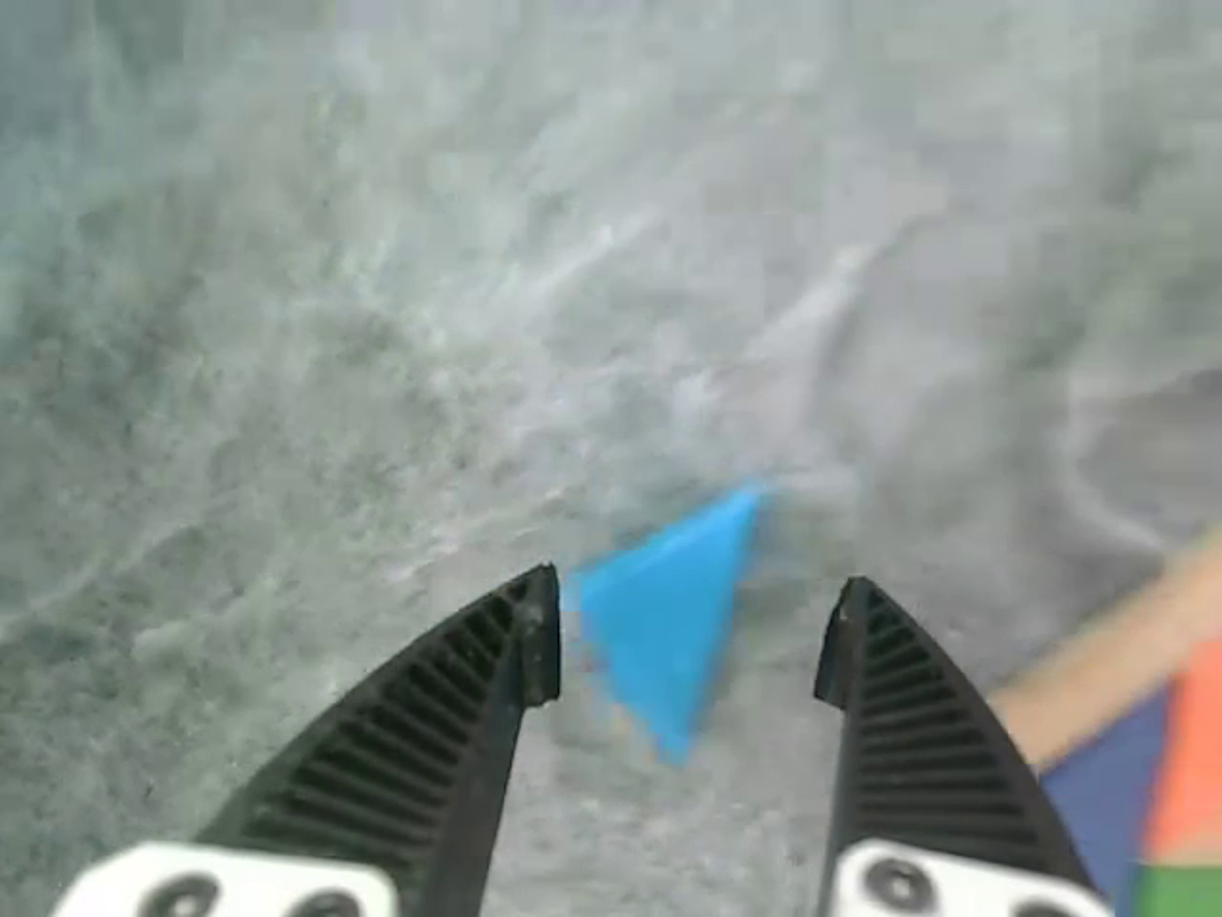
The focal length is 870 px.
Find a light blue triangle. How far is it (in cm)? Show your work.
Pixel: (671, 612)
Edge pixels: (572, 579), (729, 627)
Span in the image = sqrt((729 - 572)^2 + (627 - 579)^2) = 164 px
True span ≈ 2.8 cm
Depth = focal length * true span / span in the image = 870 * 2.8 / 164 = 14.9 cm
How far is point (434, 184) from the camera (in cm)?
12.9
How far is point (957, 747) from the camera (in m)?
0.091
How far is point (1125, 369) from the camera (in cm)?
13.4
